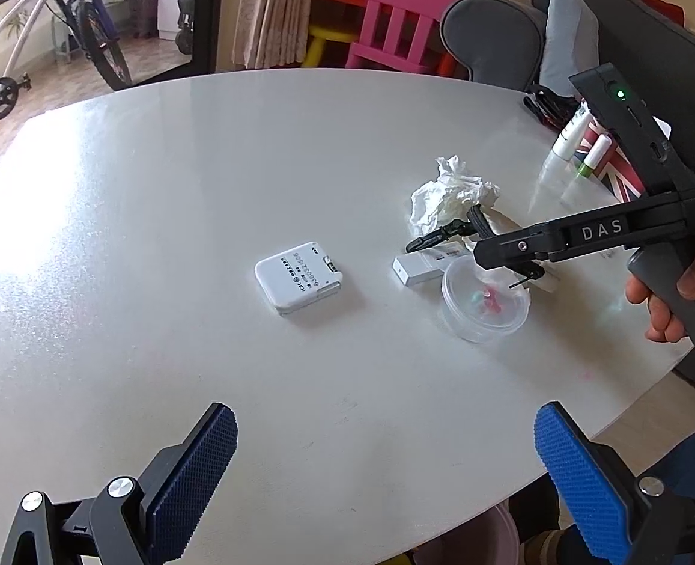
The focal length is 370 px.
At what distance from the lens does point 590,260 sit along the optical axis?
0.31 m

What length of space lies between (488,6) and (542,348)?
723mm

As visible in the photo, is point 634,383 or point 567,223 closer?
point 567,223

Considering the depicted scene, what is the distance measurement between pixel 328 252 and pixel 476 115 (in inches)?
13.87

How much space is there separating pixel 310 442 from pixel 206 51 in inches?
62.17

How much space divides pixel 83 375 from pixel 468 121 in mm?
491

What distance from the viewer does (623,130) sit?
0.14 metres

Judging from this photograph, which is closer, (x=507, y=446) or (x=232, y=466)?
(x=232, y=466)

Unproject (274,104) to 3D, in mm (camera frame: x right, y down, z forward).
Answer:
(-87, -201, 380)

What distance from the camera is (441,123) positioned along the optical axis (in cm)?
41.7

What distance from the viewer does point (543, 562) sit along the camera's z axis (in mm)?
385

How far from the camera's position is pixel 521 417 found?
0.20 metres

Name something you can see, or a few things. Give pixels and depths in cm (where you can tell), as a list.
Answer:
- Union Jack tissue box (611,168): 40.8 cm
- clear plastic lid (485,305)
- white flat box (300,285): 22.4 cm
- small white adapter (423,267): 24.7 cm

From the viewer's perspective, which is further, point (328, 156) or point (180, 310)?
point (328, 156)

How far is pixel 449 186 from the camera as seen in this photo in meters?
0.28

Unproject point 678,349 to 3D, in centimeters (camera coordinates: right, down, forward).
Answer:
(33.2, 6.2, 25.7)

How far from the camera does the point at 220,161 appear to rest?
0.30 metres

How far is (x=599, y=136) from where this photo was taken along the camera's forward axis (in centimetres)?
38.3
